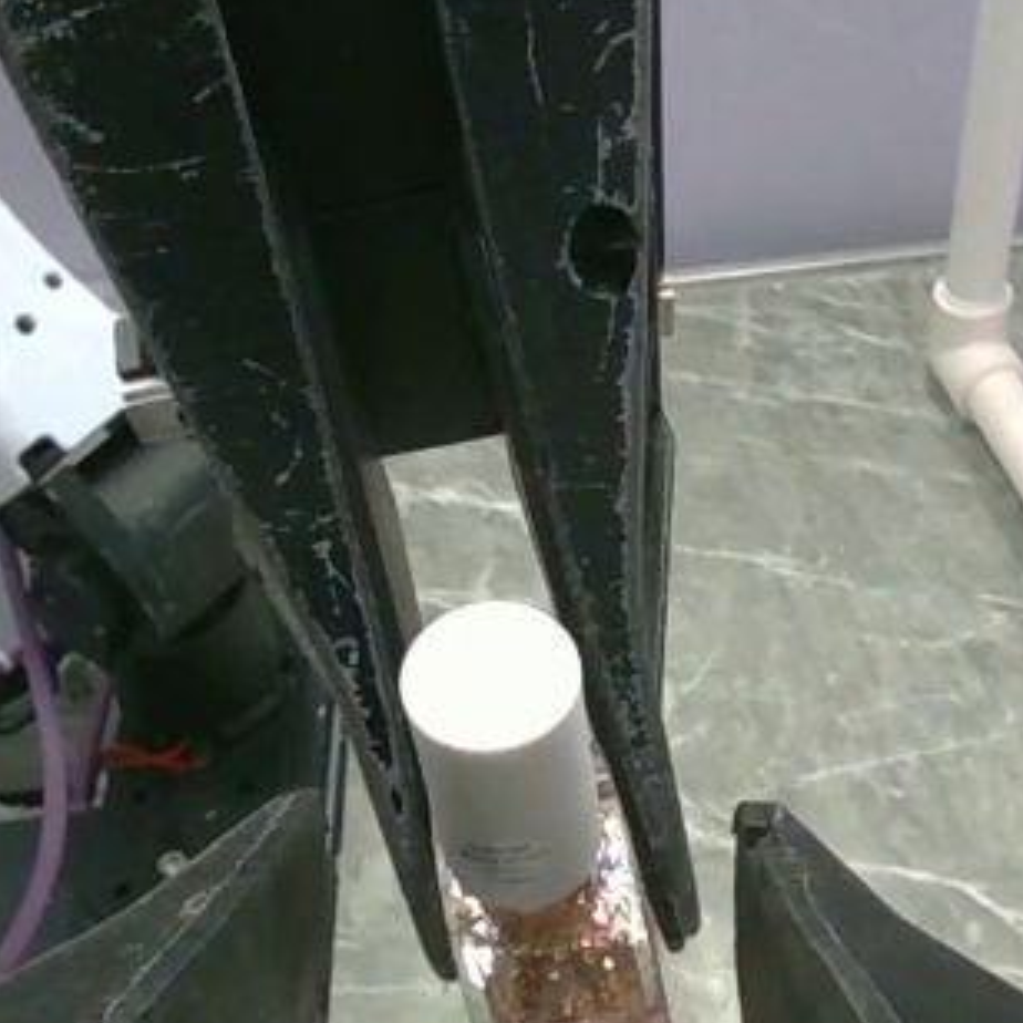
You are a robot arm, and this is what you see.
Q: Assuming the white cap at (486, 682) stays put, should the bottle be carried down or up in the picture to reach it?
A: up
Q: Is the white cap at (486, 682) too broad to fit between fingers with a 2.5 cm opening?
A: no
